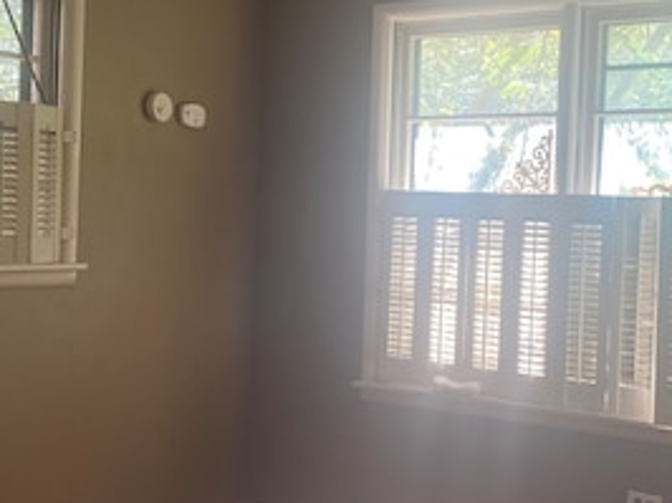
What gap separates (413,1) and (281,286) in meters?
1.32

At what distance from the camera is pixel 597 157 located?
154 inches

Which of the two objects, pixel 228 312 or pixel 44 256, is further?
pixel 228 312

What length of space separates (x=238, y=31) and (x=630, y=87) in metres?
1.69

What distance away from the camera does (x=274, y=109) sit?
187 inches

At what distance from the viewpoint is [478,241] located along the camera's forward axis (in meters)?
4.06

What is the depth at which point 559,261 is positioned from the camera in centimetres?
386

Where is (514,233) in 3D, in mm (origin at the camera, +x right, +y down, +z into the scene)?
(646, -64, 3967)

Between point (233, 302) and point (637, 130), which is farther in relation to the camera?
point (233, 302)

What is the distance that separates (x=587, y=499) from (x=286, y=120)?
6.54ft

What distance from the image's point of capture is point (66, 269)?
154 inches

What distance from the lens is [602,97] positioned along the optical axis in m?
3.93

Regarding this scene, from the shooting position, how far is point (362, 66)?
4.47 meters

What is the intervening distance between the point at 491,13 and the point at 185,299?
1.66 metres

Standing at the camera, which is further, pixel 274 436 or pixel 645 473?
pixel 274 436

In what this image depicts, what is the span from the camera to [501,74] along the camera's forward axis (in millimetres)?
4173

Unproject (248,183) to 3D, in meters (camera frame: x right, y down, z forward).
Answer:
(-0.38, -0.30, 4.75)

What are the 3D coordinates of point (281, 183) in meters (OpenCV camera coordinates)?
(-0.23, -0.29, 4.72)

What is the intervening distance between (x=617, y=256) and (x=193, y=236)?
67.8 inches

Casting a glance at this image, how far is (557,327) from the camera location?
153 inches

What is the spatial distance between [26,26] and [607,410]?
2.45 metres
